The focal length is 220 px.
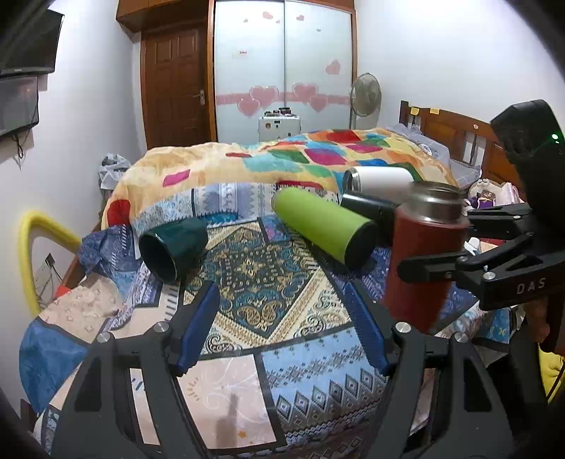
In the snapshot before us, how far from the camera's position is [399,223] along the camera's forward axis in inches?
5.41

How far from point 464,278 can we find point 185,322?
14.1 centimetres

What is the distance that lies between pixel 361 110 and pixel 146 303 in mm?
1998

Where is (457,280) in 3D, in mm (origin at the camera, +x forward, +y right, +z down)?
(92, 99, 31)

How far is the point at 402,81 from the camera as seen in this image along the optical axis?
132.2 centimetres

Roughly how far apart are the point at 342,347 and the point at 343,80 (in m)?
2.48

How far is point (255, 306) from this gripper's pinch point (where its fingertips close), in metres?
0.11

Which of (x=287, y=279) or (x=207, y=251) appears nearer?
(x=287, y=279)

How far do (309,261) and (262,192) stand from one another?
0.33 meters

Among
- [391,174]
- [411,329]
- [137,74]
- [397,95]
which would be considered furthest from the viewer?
[137,74]

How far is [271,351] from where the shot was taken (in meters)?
0.17

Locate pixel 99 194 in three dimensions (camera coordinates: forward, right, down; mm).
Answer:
(1212, -1425, -257)

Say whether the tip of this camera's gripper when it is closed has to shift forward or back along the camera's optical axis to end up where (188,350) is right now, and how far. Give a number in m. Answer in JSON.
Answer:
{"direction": "back", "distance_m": 0.064}

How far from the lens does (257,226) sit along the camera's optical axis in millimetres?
367

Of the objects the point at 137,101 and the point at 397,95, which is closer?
the point at 397,95

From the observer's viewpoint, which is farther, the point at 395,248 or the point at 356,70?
the point at 356,70

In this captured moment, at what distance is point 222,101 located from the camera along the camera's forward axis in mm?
1765

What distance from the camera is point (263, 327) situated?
19.7cm

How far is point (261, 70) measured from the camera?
168.3 centimetres

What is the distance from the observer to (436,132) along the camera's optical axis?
45.37 inches

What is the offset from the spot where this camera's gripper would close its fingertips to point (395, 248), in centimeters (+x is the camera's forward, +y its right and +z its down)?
(1.3, 8.2, -1.9)

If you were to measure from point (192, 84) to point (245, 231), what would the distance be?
2.59 m

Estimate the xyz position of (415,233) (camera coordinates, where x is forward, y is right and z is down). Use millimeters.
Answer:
(125, 87, 4)

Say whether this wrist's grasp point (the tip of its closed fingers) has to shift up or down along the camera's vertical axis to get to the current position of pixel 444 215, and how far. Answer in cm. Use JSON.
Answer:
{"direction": "up", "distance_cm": 4.2}

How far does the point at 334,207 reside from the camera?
0.28 m

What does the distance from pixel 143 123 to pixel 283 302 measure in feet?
9.39

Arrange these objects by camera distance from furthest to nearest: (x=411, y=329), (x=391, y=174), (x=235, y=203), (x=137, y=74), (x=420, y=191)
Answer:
(x=137, y=74) → (x=235, y=203) → (x=391, y=174) → (x=420, y=191) → (x=411, y=329)
